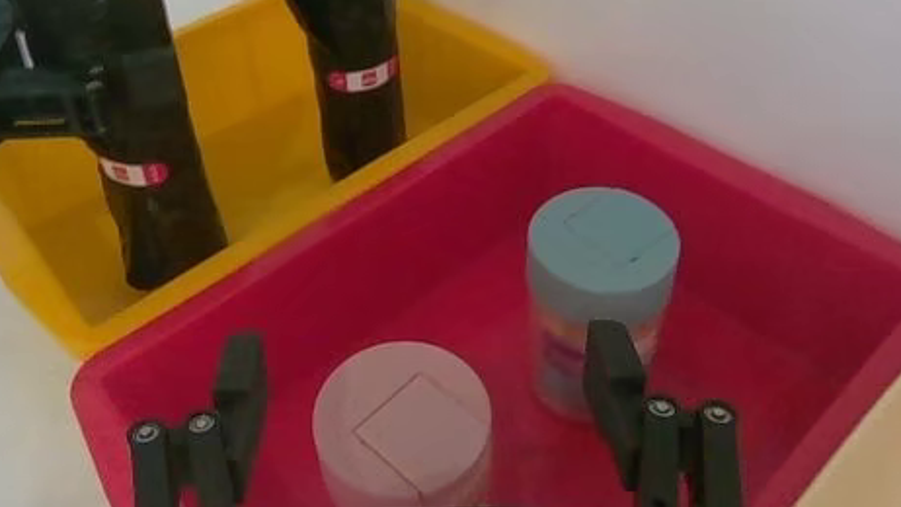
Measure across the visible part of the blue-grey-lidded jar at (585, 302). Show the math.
Real size ≈ 4.4 cm
Edges: (531, 302), (669, 302)
Size in pixels = 669 - 531 = 138 px
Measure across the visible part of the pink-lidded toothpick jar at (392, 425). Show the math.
Real size ≈ 4.9 cm
Edges: (312, 433), (493, 417)
Size in pixels = √((493 - 312)² + (433 - 417)²) = 182 px
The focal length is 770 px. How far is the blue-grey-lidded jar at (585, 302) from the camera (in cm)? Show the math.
Distance from the camera = focal length · real size / size in pixels = 770 · 4.4 / 138 = 24.6 cm
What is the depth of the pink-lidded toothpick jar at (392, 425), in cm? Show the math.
Distance from the camera = focal length · real size / size in pixels = 770 · 4.9 / 182 = 20.7 cm
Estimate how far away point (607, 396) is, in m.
0.157
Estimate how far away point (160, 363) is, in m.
0.256
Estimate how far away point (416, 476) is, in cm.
19.6
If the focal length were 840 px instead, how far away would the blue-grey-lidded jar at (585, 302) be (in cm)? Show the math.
Distance from the camera = focal length · real size / size in pixels = 840 · 4.4 / 138 = 26.8 cm
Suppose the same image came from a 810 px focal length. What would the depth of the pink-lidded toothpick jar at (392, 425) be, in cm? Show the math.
Distance from the camera = focal length · real size / size in pixels = 810 · 4.9 / 182 = 21.8 cm
